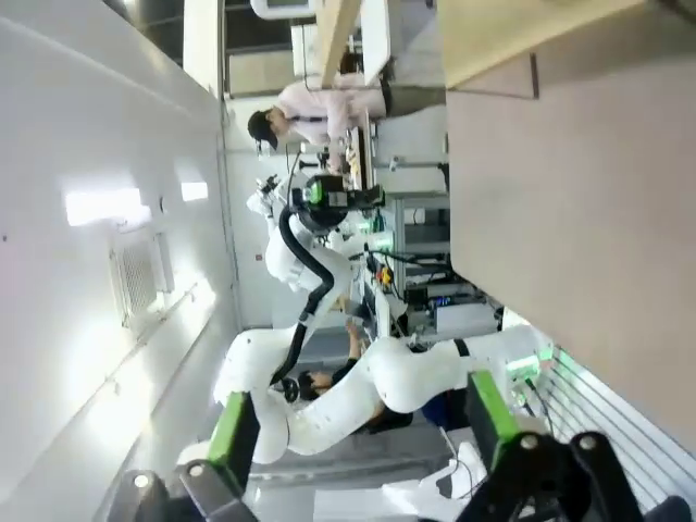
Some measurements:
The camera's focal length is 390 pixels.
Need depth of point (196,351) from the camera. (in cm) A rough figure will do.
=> Around 408 centimeters
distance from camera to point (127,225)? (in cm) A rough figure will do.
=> Around 276 centimeters
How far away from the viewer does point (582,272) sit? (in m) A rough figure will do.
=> Around 0.48 meters
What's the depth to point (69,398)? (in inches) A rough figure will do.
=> Around 71 inches
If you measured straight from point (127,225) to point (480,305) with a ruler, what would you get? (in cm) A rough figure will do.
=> Around 268 centimeters
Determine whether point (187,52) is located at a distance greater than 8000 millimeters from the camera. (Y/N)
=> N
